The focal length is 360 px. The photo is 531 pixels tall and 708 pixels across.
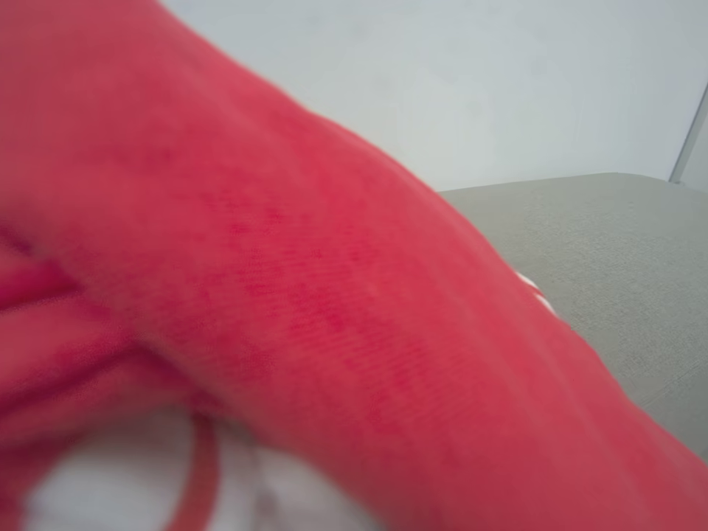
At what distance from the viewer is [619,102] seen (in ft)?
2.695

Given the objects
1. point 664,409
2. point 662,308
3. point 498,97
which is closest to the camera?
point 664,409

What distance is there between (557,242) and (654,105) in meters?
0.730

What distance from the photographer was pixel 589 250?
47.3 cm

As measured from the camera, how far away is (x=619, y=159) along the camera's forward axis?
0.920 m

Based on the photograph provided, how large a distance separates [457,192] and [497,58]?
256 millimetres

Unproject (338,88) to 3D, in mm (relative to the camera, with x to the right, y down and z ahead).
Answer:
(-24, -288, 603)

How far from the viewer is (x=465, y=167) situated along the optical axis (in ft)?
2.484

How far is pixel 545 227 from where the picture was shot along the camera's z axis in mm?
543

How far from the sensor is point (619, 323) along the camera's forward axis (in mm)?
336

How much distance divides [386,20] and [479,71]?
0.208 meters

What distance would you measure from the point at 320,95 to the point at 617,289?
0.517 metres

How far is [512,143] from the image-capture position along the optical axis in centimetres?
77.1

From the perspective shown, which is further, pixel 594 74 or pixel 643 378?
pixel 594 74

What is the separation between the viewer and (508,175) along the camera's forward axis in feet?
2.653

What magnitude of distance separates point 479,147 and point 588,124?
319 mm

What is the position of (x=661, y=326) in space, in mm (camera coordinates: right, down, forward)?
(321, 62, 332)

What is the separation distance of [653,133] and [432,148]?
0.711 meters

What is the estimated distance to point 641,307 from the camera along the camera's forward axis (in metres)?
0.358

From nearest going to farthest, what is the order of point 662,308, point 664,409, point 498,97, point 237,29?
point 664,409, point 662,308, point 237,29, point 498,97

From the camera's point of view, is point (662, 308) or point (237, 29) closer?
point (662, 308)

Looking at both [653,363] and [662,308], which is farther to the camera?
[662,308]

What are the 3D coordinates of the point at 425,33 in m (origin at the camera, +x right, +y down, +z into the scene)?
(0.121, -0.392, 0.613)
